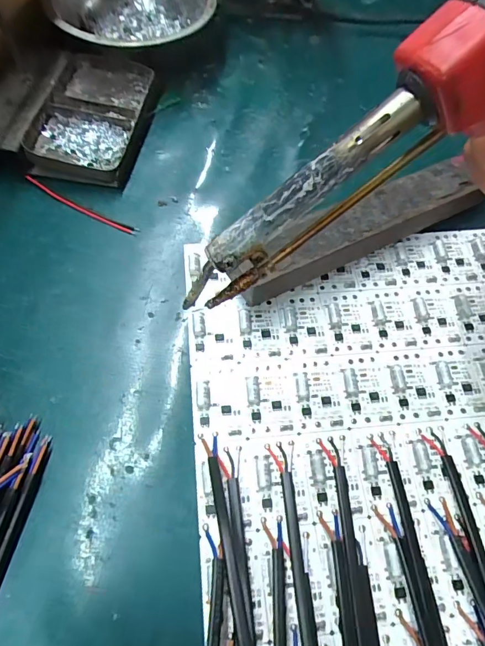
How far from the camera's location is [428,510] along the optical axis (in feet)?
0.63

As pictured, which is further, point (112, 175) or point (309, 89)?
point (309, 89)

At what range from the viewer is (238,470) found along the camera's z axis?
19.6 centimetres

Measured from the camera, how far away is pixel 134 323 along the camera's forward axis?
23.2 cm

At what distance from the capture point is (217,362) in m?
0.22

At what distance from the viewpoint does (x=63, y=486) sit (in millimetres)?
190

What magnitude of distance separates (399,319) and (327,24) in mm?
291

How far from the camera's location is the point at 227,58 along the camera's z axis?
0.35 m

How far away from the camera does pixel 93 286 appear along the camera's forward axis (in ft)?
0.79

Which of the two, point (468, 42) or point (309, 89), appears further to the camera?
point (309, 89)

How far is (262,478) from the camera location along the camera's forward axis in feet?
0.62

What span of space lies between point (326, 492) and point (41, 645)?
0.13 metres

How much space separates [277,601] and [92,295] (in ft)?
0.58

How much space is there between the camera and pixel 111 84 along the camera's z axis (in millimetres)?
312

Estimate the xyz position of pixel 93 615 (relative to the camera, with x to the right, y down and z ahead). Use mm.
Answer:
(-60, 117, 168)

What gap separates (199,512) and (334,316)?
122 millimetres

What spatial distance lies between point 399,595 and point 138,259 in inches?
8.40

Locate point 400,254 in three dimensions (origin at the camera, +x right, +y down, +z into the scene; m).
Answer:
(0.098, -0.042, 0.260)

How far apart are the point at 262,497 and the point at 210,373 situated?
2.56 inches

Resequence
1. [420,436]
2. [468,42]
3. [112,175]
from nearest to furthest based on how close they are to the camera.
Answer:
[468,42]
[420,436]
[112,175]

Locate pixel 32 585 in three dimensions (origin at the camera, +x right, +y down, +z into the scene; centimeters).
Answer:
(-8.6, 10.7, 17.1)

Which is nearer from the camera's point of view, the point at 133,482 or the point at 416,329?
the point at 133,482

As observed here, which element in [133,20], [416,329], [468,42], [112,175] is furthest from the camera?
[133,20]
